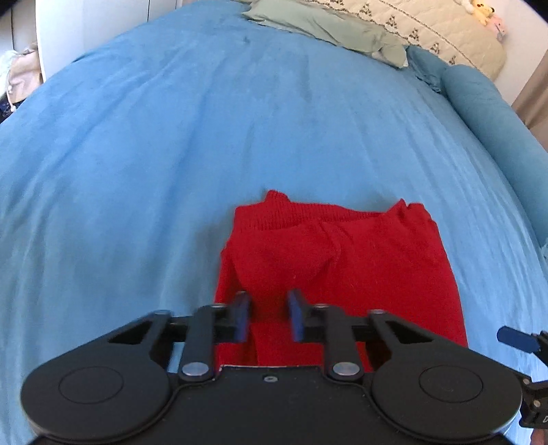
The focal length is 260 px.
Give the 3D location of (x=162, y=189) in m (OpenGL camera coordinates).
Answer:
(-0.095, 0.042, -0.206)

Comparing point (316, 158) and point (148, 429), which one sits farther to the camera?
point (316, 158)

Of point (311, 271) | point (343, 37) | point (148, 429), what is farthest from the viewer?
point (343, 37)

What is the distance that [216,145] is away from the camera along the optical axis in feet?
0.830

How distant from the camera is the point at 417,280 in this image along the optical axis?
184mm

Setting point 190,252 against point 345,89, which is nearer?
point 190,252

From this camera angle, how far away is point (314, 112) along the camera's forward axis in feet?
1.132

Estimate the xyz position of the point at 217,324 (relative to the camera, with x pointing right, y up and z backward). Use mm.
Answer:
(-20, -34, -93)

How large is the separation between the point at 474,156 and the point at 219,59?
0.674 metres

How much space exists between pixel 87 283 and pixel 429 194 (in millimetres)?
418

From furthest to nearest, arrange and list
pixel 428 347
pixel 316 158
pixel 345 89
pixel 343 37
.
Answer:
pixel 343 37, pixel 345 89, pixel 316 158, pixel 428 347

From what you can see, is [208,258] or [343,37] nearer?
[208,258]

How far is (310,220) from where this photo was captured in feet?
0.641

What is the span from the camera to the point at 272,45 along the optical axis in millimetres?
500

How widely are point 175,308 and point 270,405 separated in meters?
0.131

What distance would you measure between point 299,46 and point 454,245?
63.1 centimetres

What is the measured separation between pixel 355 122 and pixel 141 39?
475mm

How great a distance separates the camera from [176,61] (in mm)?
341

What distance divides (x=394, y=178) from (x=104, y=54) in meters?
0.544

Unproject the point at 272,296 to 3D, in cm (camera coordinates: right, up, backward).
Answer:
(0.1, -3.7, -15.4)

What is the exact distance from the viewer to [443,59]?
908mm

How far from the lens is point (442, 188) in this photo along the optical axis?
0.344 metres

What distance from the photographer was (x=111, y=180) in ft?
0.642
